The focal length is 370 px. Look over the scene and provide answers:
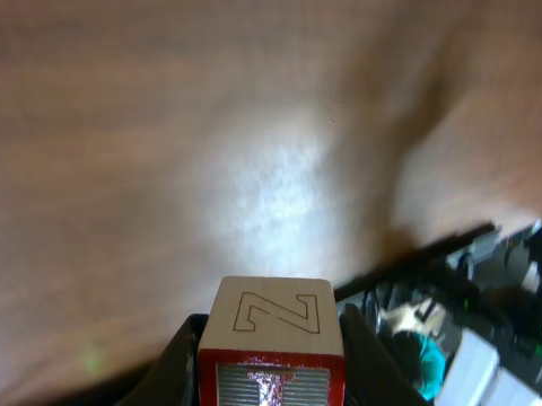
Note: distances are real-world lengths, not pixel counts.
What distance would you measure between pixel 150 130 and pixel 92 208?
0.073m

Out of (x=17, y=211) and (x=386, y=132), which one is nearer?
(x=17, y=211)

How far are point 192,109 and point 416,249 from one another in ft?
1.417

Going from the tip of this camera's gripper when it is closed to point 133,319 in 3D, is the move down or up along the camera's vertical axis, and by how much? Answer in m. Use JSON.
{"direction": "down", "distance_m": 0.075}

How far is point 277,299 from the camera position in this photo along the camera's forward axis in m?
0.088

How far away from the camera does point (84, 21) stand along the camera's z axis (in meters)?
0.217

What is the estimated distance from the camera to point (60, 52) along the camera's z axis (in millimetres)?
217

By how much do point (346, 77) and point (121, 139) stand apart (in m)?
0.209

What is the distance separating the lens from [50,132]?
233mm

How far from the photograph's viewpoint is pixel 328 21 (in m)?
0.308

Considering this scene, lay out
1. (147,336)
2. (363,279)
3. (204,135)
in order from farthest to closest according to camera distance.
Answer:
(363,279) → (147,336) → (204,135)

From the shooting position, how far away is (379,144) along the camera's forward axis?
0.412m

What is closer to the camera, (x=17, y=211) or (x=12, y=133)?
(x=12, y=133)

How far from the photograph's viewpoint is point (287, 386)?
73 millimetres

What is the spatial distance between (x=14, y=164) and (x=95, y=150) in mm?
49

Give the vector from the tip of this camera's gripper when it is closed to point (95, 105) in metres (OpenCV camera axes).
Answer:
(-0.114, -0.099, 0.145)

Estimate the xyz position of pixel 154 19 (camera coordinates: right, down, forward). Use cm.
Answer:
(-7.7, -12.0, 23.7)

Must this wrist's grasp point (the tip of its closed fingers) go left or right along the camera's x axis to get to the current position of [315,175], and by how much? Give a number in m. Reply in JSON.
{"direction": "right", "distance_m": 0.048}

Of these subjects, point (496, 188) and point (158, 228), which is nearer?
point (158, 228)

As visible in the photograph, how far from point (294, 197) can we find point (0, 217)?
24.7cm

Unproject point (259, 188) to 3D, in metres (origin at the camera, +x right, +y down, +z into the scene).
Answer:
(-0.011, -0.013, 0.347)

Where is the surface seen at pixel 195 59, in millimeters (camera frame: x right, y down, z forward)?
(-54, -104, 263)

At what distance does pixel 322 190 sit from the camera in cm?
39.5

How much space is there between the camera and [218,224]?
0.341 meters

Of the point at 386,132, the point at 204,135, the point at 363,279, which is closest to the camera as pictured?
the point at 204,135

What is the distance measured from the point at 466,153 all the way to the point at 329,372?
533 millimetres

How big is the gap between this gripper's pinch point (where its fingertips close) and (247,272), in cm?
30.0
